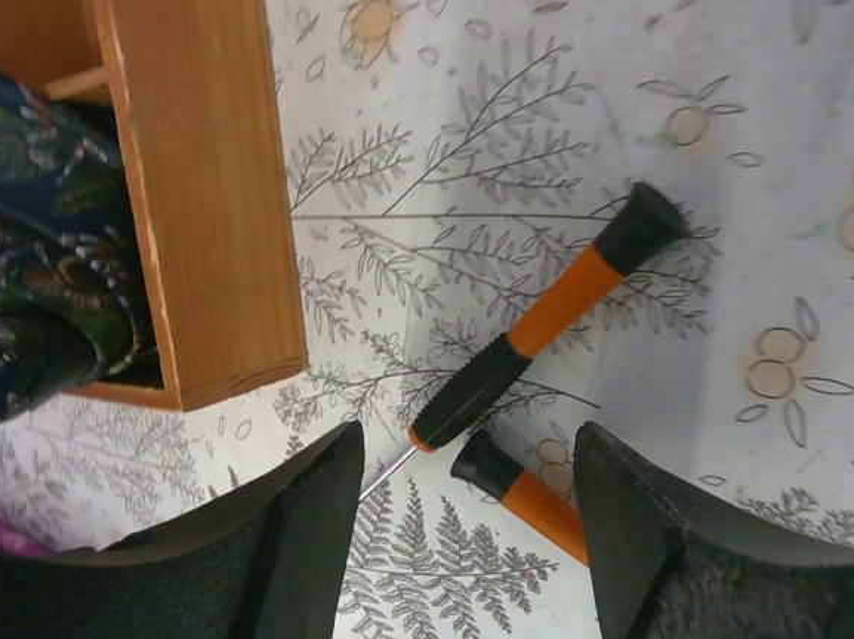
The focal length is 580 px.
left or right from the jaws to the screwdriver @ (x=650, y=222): right
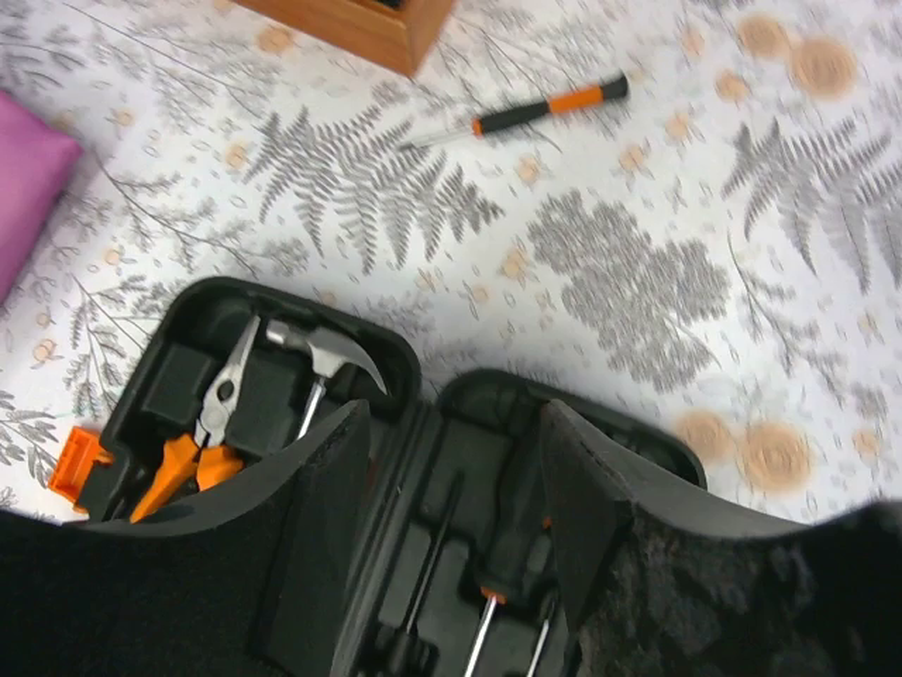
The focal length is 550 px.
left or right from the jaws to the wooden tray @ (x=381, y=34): left
